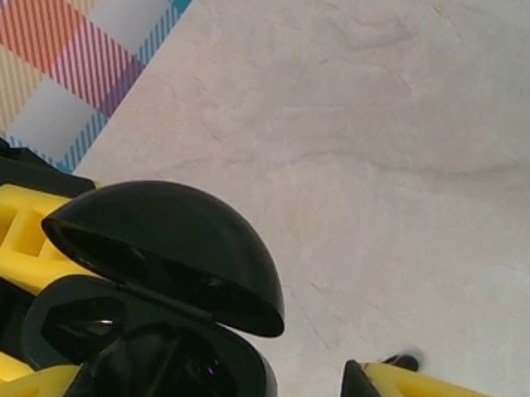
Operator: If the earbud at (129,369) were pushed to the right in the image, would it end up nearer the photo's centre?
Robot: yes
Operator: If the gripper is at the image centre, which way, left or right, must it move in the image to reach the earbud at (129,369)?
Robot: left
